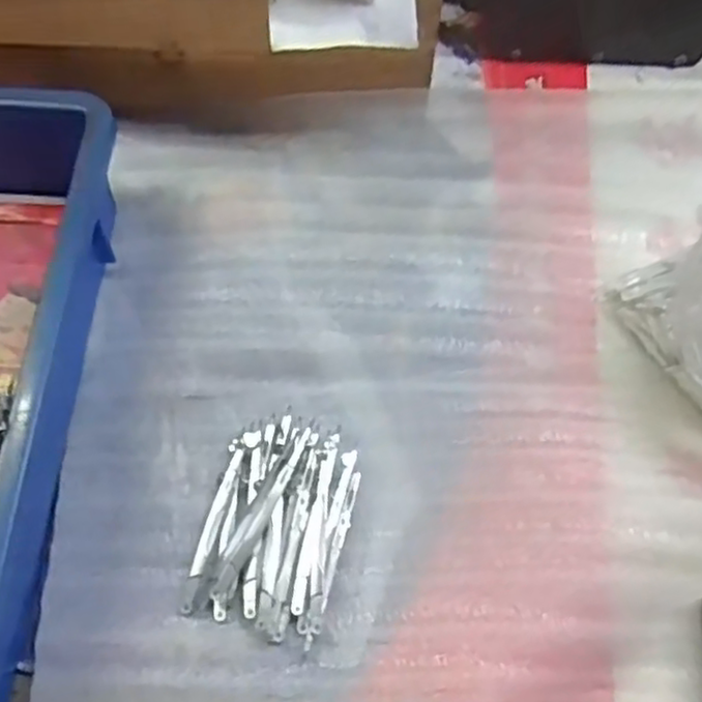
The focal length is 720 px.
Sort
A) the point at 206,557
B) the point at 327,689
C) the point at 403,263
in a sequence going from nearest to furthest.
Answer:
the point at 327,689 → the point at 206,557 → the point at 403,263

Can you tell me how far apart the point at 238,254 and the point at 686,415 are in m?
0.292

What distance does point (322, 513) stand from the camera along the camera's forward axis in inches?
15.22

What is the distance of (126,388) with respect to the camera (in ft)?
1.424

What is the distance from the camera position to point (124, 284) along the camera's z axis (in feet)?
1.543

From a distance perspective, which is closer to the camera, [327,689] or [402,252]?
[327,689]

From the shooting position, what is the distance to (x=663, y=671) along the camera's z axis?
355 mm

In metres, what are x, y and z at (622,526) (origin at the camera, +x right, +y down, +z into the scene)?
(0.144, 0.094, 0.374)

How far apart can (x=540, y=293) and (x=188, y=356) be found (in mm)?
223

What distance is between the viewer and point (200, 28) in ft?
1.601

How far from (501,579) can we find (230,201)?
29.9 cm

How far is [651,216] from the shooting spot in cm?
49.9

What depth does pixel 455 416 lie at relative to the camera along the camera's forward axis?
417 mm

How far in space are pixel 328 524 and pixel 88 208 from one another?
218mm

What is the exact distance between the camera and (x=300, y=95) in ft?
1.702

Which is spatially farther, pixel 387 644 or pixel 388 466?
pixel 388 466

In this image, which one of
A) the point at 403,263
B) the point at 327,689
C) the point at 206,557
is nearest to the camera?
the point at 327,689

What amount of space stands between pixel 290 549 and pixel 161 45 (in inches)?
13.11

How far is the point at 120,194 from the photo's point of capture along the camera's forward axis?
503 mm

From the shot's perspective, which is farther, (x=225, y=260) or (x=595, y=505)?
(x=225, y=260)

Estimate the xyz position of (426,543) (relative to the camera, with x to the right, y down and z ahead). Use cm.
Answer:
(4.0, 10.4, 38.0)

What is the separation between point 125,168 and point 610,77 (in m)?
0.355

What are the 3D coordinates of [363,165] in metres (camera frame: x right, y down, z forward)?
(0.009, -0.124, 0.519)
